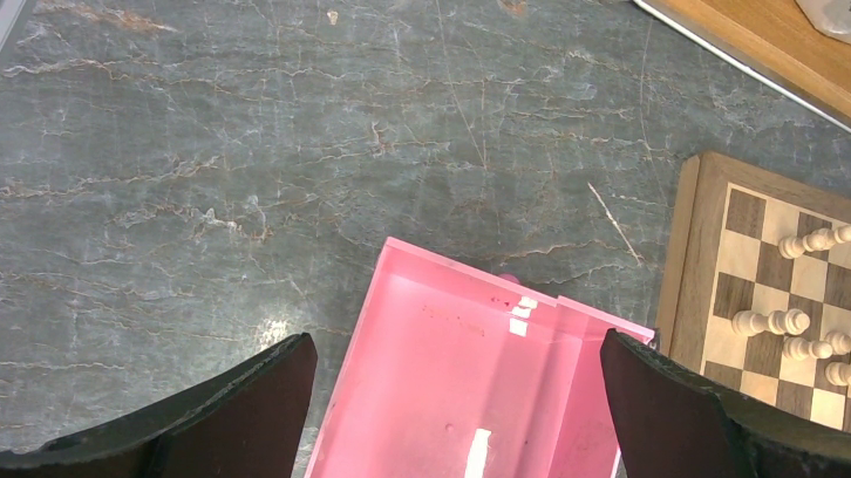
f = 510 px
Prompt: nearest to the jaws — the pink tray @ (461, 473) or the checkered wooden board @ (816, 284)?
Response: The pink tray

